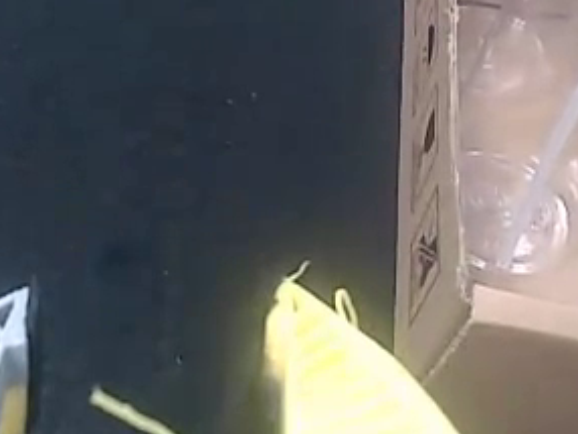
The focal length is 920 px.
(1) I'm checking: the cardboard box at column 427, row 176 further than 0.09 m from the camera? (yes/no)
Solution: yes
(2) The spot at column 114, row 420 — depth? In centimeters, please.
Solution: 20.1 cm
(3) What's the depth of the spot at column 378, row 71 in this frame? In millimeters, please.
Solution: 274 mm
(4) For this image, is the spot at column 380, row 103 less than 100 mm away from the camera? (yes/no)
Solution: no
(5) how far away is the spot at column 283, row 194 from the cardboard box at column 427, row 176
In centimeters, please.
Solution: 4.2 cm
